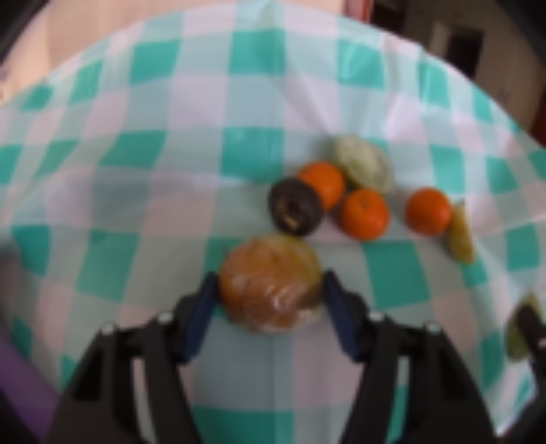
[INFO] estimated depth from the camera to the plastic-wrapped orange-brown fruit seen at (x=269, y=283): 9.8 cm
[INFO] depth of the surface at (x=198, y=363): 9.6 cm
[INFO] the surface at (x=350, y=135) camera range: 16.2 cm
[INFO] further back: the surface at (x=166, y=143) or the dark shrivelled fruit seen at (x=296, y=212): the surface at (x=166, y=143)
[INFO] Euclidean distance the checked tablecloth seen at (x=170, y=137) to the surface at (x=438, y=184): 28.6 cm
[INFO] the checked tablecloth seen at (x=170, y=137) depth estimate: 17.3 cm
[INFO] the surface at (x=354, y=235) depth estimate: 14.6 cm
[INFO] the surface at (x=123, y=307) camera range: 10.9 cm
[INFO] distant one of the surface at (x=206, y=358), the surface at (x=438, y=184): the surface at (x=438, y=184)
